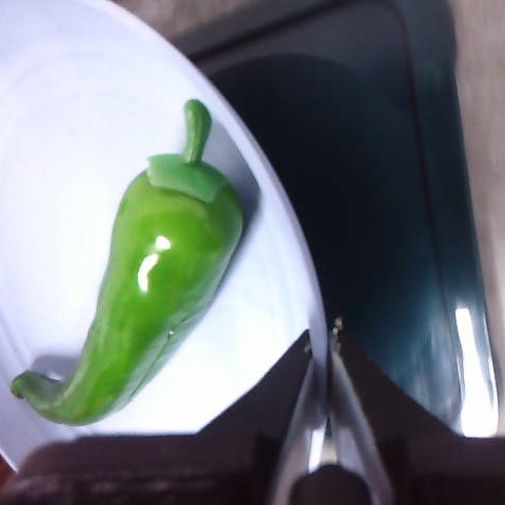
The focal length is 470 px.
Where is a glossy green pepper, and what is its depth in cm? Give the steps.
Position in the image: (158, 278)
Edge pixels: (110, 252), (205, 309)
Apparent size = √((205 − 110)² + (309 − 252)²) = 111 px
Physical size ≈ 3.4 cm
Distance = focal length × physical size ÷ apparent size = 470 × 3.4 ÷ 111 = 14.4 cm
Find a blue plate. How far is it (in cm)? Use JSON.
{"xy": [52, 158], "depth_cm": 17.1}
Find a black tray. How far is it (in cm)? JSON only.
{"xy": [399, 189], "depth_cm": 15.8}
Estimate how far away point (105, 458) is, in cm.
5.5
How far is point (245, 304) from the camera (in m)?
0.154
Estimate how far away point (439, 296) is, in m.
0.159
